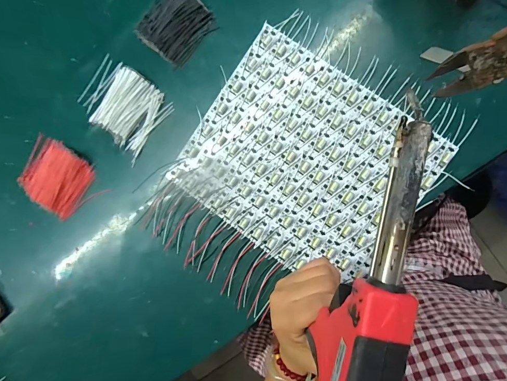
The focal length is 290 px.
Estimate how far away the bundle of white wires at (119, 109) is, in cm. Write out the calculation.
Edge pixels: (87, 83), (152, 131)
Real span ≈ 11.1 cm
Apparent span = √((152 − 87)² + (131 − 83)²) = 81 px
Depth = focal length × real span / apparent span = 290 × 11.1 / 81 = 39.7 cm
